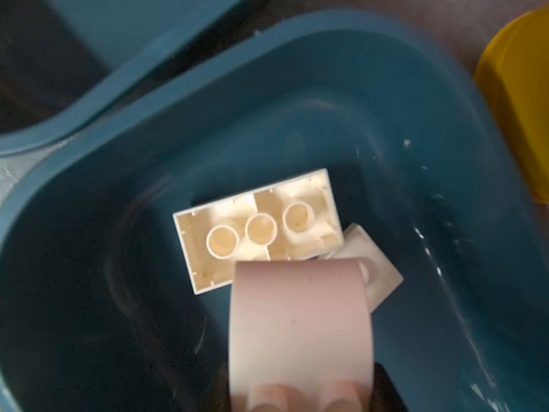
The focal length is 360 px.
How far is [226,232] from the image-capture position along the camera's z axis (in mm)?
151

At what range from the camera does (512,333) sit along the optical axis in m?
0.15

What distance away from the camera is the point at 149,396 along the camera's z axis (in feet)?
0.55

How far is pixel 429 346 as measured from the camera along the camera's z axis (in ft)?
0.60

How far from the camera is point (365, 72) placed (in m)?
0.13

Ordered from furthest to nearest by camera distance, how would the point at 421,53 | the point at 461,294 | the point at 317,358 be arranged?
1. the point at 461,294
2. the point at 421,53
3. the point at 317,358

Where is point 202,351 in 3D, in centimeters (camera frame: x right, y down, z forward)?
(-3.3, 6.3, 17.7)

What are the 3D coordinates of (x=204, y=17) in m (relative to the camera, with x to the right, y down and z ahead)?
(-0.020, -0.050, 0.102)

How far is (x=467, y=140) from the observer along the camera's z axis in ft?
0.37

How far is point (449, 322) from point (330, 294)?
124 millimetres

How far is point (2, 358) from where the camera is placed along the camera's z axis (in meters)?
0.11

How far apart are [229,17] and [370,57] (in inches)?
1.91

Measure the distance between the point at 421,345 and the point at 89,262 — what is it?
0.16 metres

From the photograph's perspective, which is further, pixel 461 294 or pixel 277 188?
pixel 461 294

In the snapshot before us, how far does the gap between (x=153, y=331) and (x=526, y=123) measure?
18.0 centimetres

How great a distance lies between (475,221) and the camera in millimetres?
135

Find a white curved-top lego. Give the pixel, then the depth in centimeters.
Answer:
(302, 332), 8.3 centimeters

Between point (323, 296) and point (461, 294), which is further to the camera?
point (461, 294)
